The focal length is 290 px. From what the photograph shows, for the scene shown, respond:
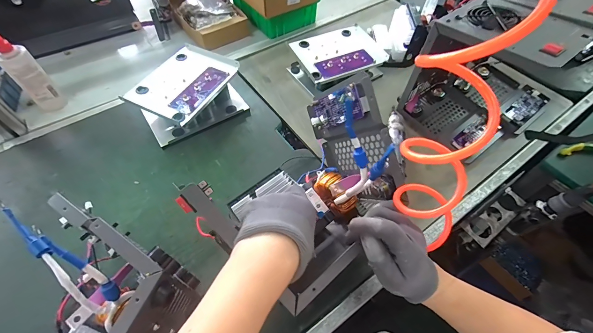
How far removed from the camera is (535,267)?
916 mm

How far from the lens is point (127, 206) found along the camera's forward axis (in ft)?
1.636

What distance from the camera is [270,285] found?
0.785 ft

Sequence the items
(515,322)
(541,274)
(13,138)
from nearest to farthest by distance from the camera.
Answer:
1. (515,322)
2. (13,138)
3. (541,274)

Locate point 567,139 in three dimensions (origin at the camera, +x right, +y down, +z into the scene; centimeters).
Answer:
(57.0, -5.8, 60.1)

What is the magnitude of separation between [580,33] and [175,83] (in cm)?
68.8

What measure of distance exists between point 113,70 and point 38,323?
0.576 m

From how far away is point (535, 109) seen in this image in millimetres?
627

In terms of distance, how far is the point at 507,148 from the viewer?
601 millimetres

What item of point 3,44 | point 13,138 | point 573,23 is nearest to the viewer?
point 573,23

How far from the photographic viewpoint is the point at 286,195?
32.6 cm

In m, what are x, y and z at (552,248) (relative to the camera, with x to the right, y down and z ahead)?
(0.857, 0.274, 0.959)

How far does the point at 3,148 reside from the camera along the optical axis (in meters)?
0.571

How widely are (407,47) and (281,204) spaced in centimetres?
58.4

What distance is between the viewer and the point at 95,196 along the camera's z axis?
1.660 feet

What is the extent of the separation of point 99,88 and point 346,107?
1.983 feet

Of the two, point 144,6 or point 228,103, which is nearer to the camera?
point 228,103

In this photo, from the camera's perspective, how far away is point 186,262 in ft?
1.452

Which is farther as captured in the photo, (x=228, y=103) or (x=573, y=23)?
(x=228, y=103)

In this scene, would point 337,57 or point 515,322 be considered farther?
point 337,57

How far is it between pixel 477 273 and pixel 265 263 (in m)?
0.900

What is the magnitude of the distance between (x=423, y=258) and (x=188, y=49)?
626 mm

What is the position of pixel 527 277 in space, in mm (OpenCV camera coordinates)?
(714, 343, 885)
